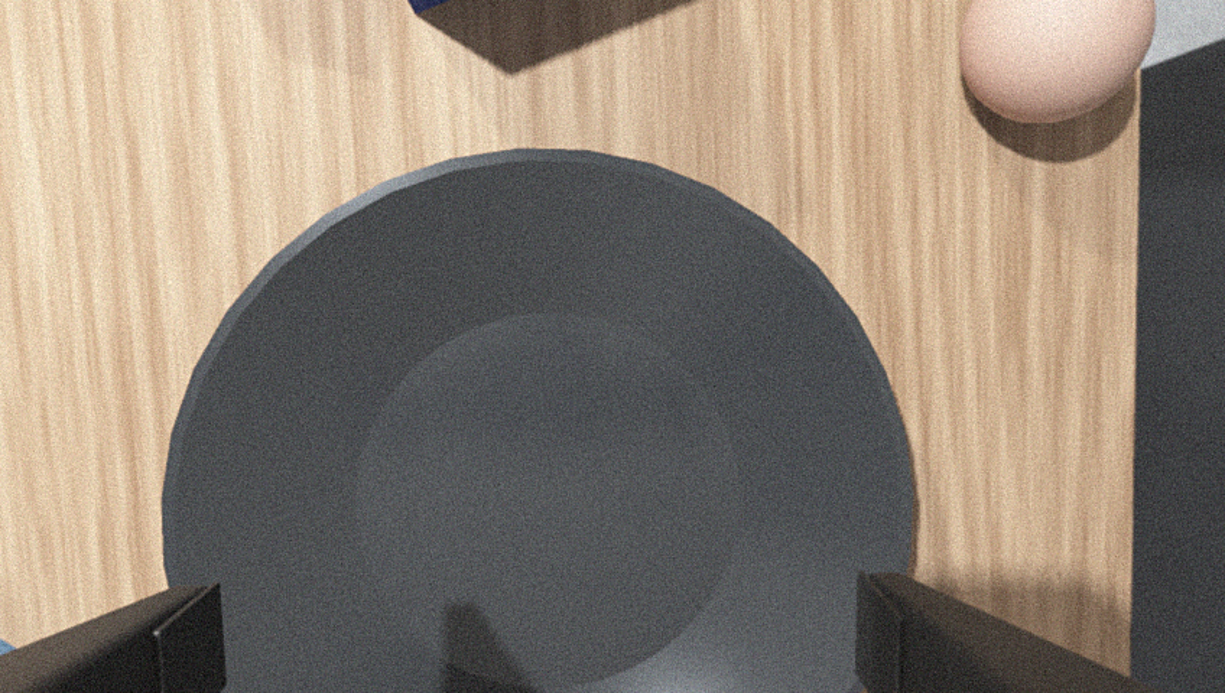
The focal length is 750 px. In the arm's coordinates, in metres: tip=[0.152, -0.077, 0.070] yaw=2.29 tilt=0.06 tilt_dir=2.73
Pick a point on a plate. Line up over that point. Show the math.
Plate: pixel (538, 445)
Going straight down, the gripper lands at: (548, 489)
Error right in the picture ≈ -0.003 m
Error up in the picture ≈ 0.013 m
Picture right, in the arm's axes = (cos(yaw), sin(yaw)) = (cos(2.29), sin(2.29)) = (-0.659, 0.752)
Picture up, in the arm's axes = (-sin(yaw), cos(yaw)) = (-0.752, -0.659)
Move = error right × picture right + error up × picture up = -0.003 × (-0.659, 0.752) + 0.013 × (-0.752, -0.659) = (-0.008, -0.011) m
Target = tip + move = (0.152, -0.077) + (-0.008, -0.011) = (0.144, -0.088) m
Length of the move = √((-0.008)² + (-0.011)²) = 0.014 m
Lined up before moving (within 0.02 m)? 0.014 < 0.02, so yes
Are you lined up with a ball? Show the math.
Ball: pixel (1052, 54)
Going straight down, the gripper lands at: (548, 489)
Error right in the picture ≈ 0.119 m
Error up in the picture ≈ 0.109 m
Picture right, in the arm's axes = (cos(yaw), sin(yaw)) = (cos(2.29), sin(2.29)) = (-0.659, 0.752)
Picture up, in the arm's axes = (-sin(yaw), cos(yaw)) = (-0.752, -0.659)
Move = error right × picture right + error up × picture up = 0.119 × (-0.659, 0.752) + 0.109 × (-0.752, -0.659) = (-0.160, 0.018) m
Target = tip + move = (0.152, -0.077) + (-0.160, 0.018) = (-0.008, -0.059) m
Length of the move = √((-0.160)² + 0.018²) = 0.161 m
Lined up (within 0.02 m)? 0.161 ≥ 0.02, so no
